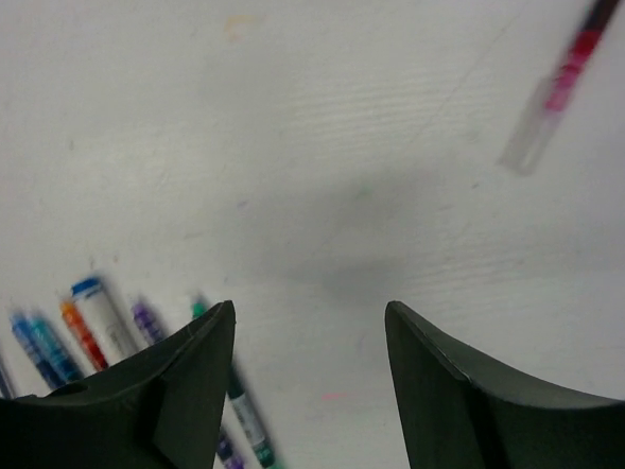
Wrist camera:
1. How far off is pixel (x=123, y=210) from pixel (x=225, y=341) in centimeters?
My estimate is 12.8cm.
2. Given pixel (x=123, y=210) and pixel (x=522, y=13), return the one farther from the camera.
I'd go with pixel (x=123, y=210).
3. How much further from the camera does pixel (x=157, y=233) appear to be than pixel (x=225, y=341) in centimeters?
Looks like 9.3cm.
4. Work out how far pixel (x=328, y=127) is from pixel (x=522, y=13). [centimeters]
About 10.1cm.
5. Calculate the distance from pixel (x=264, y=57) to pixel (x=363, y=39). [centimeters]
Roughly 4.8cm in a straight line.
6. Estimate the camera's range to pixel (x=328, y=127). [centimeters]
About 20.6cm from the camera.
